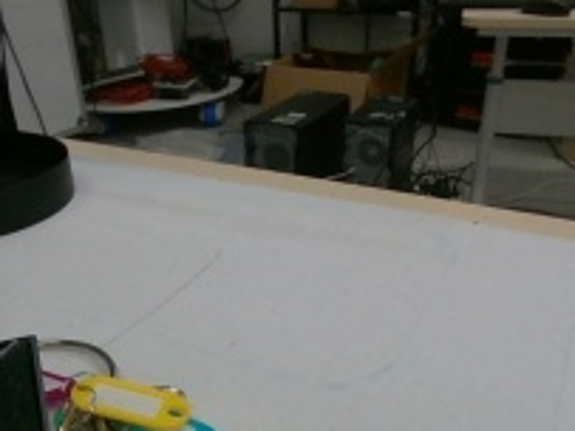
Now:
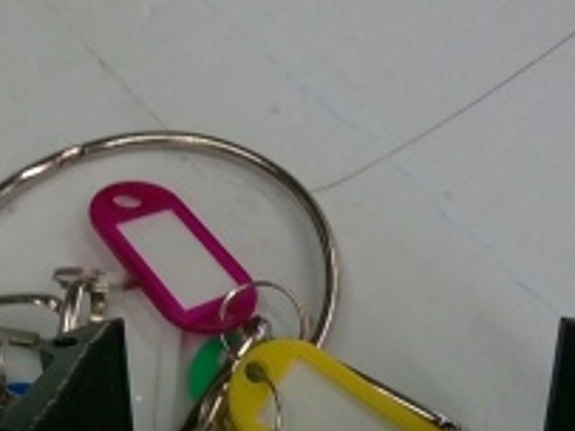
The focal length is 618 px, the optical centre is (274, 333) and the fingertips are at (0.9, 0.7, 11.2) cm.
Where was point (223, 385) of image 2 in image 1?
[69, 402]
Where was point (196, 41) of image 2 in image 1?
[22, 312]
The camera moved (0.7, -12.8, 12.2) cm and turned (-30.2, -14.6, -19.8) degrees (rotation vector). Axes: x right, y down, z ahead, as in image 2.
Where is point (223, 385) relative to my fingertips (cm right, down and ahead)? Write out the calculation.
Match in image 1: (69, 402)
Lens distortion: small
Without the rotation = (69, 402) rotated by (30.2, 14.6, 19.8) degrees = (269, 17)
Shift in y = 17 - 385 = -368 px
Pixels from centre = 17 - 333 = -316 px
Depth = (focal length * move down - pixels from centre * move ahead) / shift = (618 * (-12.8) - (-316) * 12.2) / (-368) = (-7910.4 - (-3855.2)) / (-368) = -4055.2 / (-368) = 11.0 cm
Right of the camera = (x - centre x) * depth / focal length = (223 - 274) * 11.0 / 618 = -0.9 cm
Down from the camera = (y - centre y) * depth / focal length = (385 - 333) * 11.0 / 618 = 0.9 cm
Offset = (right, down, depth) - fingertips = (-0.9, 0.9, 11.0) - (0.9, 0.7, 11.2) = (-1.8, 0.2, -0.2) cm
Between the fingers? yes
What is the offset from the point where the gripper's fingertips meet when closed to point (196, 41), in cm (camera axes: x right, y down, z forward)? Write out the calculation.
Match in image 1: (22, 312)
Lens distortion: small
Without the rotation = (22, 312) rotated by (30.2, 14.6, 19.8) degrees = (246, -110)
Shift in y = -110 - 41 = -151 px
Pixels from centre = -110 - 333 = -443 px
Depth = (focal length * move down - pixels from centre * move ahead) / shift = (618 * (-12.8) - (-443) * 12.2) / (-151) = (-7910.4 - (-5404.6)) / (-151) = -2505.8 / (-151) = 16.6 cm
Right of the camera = (x - centre x) * depth / focal length = (196 - 274) * 16.6 / 618 = -2.1 cm
Down from the camera = (y - centre y) * depth / focal length = (41 - 333) * 16.6 / 618 = -7.8 cm
Offset = (right, down, depth) - fingertips = (-2.1, -7.8, 16.6) - (0.9, 0.7, 11.2) = (-3.0, -8.5, 5.4) cm
Between the fingers? no
